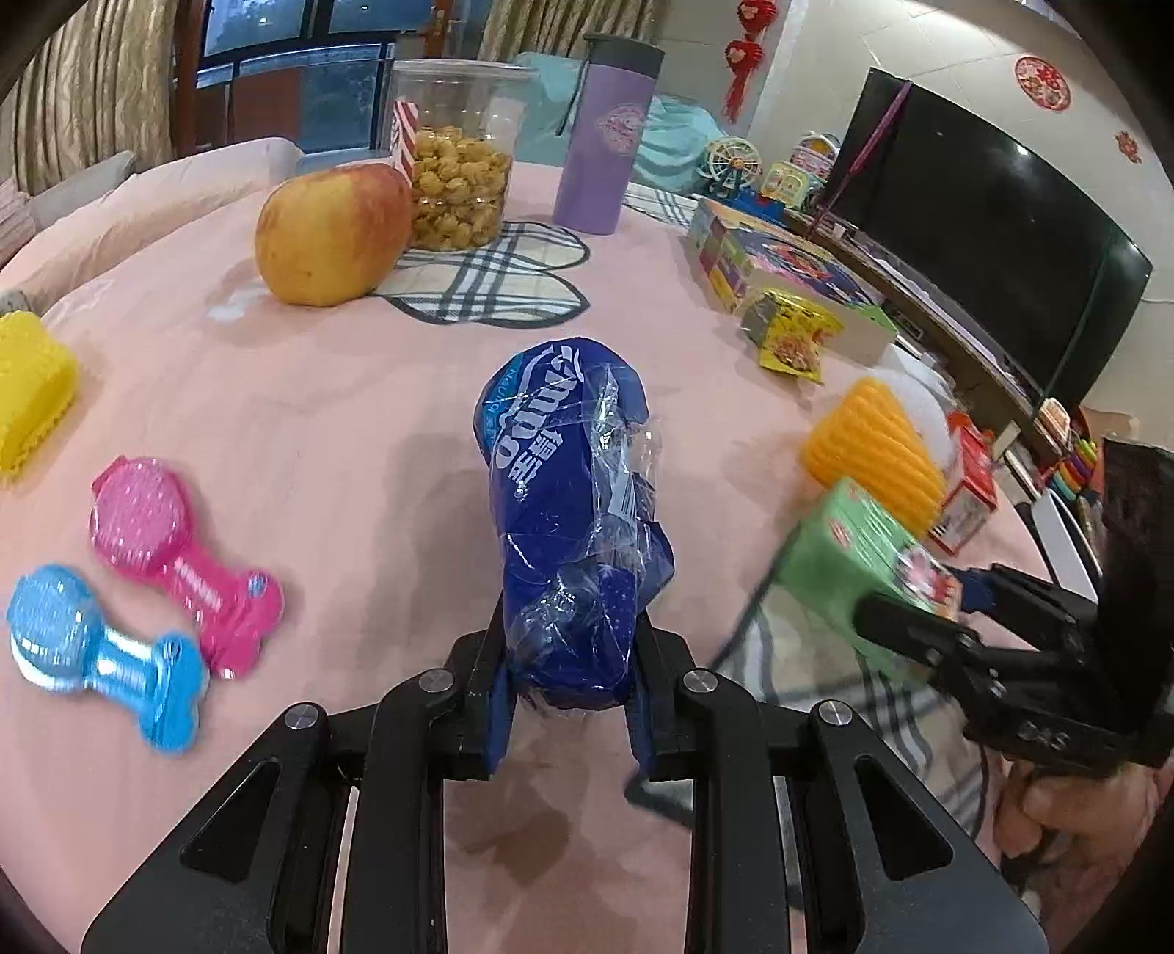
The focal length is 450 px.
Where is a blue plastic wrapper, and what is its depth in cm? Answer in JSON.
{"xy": [560, 422], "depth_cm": 11.3}
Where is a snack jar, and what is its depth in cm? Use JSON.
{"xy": [470, 104], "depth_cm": 22.7}
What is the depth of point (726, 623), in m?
0.147
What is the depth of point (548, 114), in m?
1.496
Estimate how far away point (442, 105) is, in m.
0.219
